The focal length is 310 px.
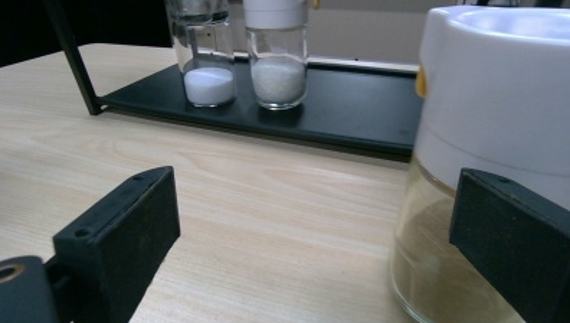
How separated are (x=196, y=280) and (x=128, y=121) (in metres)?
0.229

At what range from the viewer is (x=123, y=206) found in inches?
2.76

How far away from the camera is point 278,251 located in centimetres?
18.6

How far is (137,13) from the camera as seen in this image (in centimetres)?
136.5

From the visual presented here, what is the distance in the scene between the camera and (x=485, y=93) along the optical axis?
3.41 inches

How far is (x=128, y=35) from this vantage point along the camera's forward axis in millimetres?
1437

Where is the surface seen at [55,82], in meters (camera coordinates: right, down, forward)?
(-0.329, -0.113, 0.444)

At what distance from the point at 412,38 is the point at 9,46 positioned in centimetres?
164.0

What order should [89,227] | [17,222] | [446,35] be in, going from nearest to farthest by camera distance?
[89,227]
[446,35]
[17,222]

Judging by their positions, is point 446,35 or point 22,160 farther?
point 22,160

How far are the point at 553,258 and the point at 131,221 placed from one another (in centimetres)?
8.9

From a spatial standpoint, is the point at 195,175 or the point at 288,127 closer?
the point at 195,175

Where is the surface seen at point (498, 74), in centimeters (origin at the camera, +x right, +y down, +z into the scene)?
(5.6, -2.3, 8.2)

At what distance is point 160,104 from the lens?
343mm

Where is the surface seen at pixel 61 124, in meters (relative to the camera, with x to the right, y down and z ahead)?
(-0.239, -0.039, 0.331)

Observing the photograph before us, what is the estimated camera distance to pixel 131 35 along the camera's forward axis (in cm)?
143.1

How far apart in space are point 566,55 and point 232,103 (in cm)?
30.3

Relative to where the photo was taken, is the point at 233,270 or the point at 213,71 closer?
the point at 233,270

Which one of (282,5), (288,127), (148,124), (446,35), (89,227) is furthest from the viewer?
(148,124)

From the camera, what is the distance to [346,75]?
41.4cm

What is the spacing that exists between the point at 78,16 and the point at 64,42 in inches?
51.43

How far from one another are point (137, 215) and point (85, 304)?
0.020 metres

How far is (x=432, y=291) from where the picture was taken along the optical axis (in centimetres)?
13.0
